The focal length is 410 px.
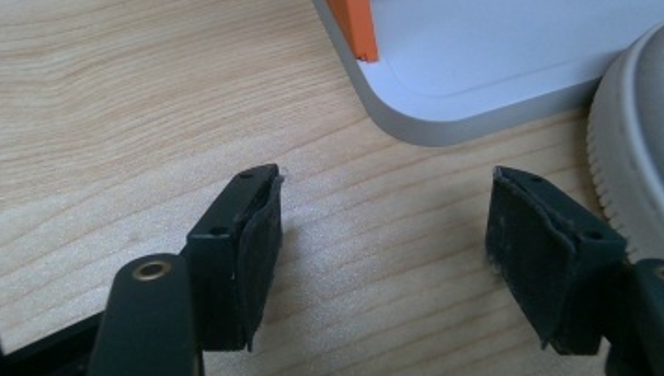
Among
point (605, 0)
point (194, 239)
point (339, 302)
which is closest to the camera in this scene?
point (194, 239)

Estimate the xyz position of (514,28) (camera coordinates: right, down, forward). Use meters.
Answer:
(0.064, -0.055, 0.136)

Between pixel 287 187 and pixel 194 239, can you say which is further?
pixel 287 187

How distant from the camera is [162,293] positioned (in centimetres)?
6.2

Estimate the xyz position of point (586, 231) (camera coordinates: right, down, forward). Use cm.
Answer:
(4.1, 0.7, 6.4)

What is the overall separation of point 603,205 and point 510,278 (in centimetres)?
4.3

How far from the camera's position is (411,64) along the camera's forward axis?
0.421 feet

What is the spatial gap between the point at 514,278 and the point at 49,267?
0.114m

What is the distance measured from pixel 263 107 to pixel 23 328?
0.281 feet

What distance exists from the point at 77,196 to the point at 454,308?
10.9 cm

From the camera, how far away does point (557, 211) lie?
0.228 feet

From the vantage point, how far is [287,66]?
140 mm

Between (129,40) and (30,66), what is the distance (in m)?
0.034

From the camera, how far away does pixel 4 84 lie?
0.458 feet

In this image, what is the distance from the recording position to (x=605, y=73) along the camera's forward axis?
121 millimetres

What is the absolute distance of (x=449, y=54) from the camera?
0.130 metres

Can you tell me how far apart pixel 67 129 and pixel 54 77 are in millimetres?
25

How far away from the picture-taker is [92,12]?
0.157 m

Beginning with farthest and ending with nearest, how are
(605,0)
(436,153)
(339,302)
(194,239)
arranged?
1. (605,0)
2. (436,153)
3. (339,302)
4. (194,239)

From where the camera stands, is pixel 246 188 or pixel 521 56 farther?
pixel 521 56

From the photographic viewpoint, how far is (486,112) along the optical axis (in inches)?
4.58

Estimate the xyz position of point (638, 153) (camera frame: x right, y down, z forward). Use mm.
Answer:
(73, -8, 92)

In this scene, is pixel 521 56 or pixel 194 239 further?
pixel 521 56
